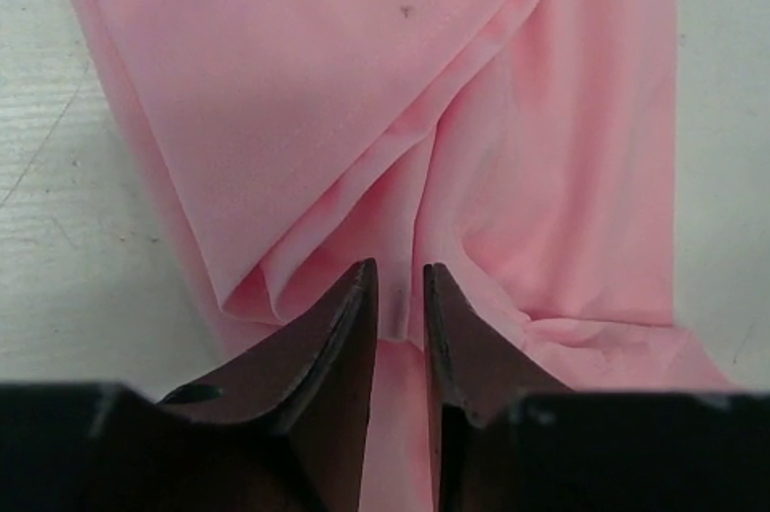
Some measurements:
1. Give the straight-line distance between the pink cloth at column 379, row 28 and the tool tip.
Around 8.3 cm, I'd say.
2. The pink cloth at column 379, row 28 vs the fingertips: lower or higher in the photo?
In the photo, the pink cloth at column 379, row 28 appears higher than the fingertips.
